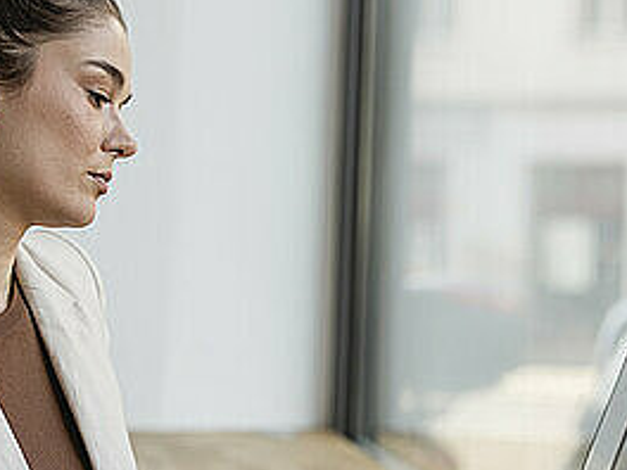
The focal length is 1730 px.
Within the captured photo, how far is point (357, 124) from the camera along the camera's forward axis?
10.0 feet

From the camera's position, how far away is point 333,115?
121 inches

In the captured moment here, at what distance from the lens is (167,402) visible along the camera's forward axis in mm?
3015

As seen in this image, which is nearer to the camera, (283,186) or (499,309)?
(499,309)

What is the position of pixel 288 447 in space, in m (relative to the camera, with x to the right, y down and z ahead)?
(-0.04, 0.35, 2.88)

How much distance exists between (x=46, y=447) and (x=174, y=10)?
4.66ft

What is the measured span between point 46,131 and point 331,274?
1445 millimetres

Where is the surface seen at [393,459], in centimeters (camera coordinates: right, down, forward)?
(13, 37, 284)

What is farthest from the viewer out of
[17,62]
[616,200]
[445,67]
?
[445,67]

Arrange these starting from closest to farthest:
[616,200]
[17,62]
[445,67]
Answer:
[17,62], [616,200], [445,67]

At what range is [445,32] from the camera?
2.65 m

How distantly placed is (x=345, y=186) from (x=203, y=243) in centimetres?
28

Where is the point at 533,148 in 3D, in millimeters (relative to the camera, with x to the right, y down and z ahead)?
(291, -115, 2303)

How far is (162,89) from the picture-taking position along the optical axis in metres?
2.97

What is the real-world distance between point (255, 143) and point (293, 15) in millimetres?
235

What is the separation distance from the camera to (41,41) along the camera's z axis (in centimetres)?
170

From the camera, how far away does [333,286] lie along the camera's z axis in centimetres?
309

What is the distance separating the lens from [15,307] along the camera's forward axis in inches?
68.9

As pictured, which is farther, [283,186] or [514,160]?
[283,186]

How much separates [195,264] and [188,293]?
0.17 ft

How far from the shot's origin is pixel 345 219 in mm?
3076

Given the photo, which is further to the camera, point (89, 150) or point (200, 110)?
point (200, 110)

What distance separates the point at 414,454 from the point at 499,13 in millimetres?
752
